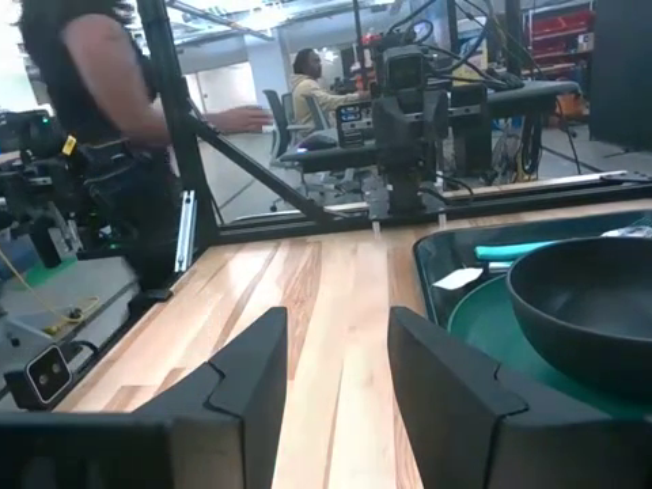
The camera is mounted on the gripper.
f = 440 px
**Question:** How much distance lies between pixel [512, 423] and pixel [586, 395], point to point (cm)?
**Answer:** 31

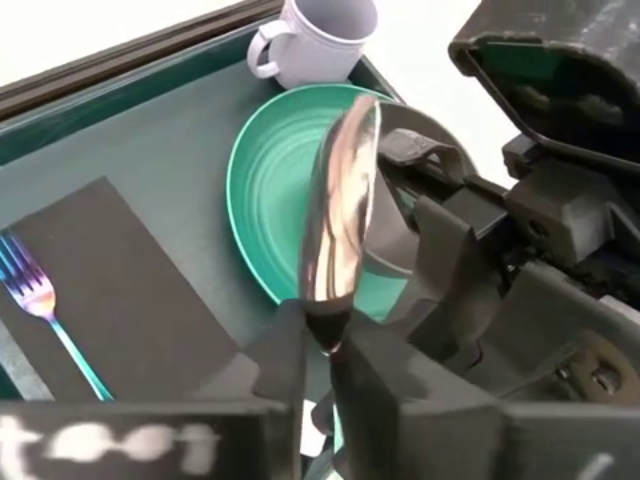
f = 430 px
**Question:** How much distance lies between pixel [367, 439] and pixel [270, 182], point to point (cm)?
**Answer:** 31

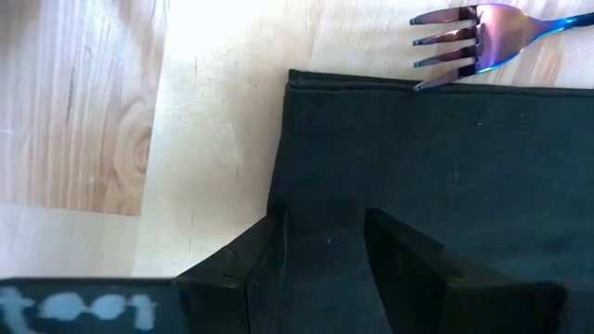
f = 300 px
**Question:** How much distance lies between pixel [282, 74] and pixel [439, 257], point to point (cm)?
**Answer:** 7

